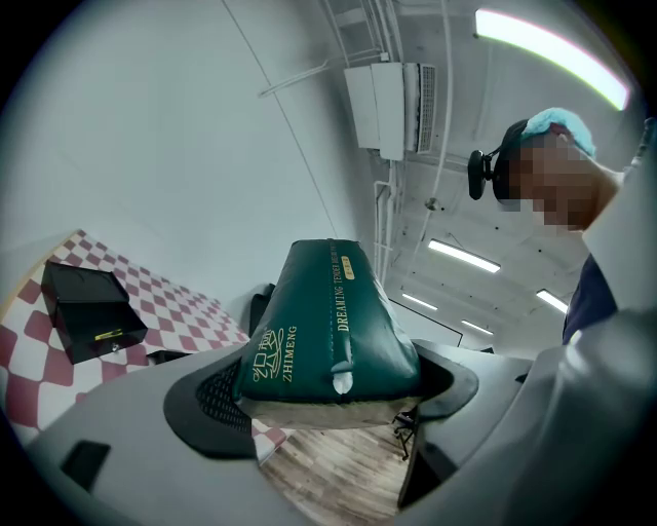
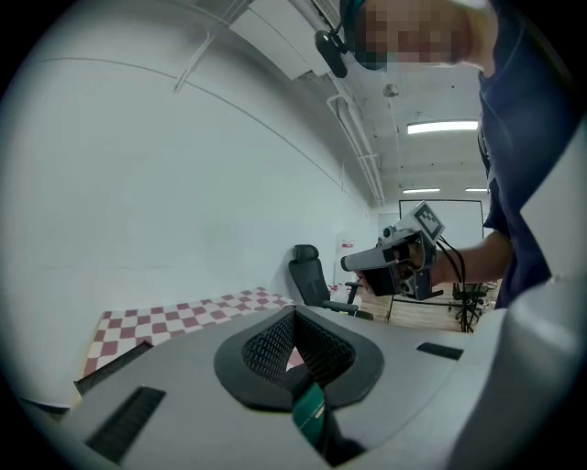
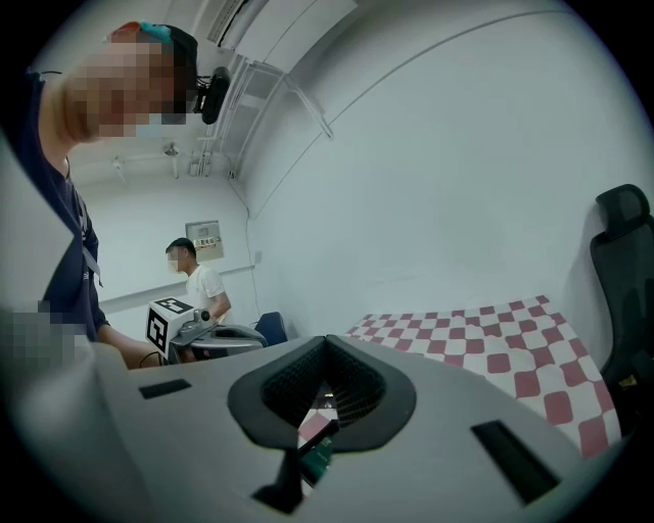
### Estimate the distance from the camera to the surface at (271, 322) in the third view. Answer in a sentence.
I'd say 1.57 meters.

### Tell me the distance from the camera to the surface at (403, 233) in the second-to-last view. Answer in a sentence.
That's 0.19 meters.

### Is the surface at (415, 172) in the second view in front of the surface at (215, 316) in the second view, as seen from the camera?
No

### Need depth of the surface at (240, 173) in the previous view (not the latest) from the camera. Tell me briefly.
Roughly 0.89 meters.

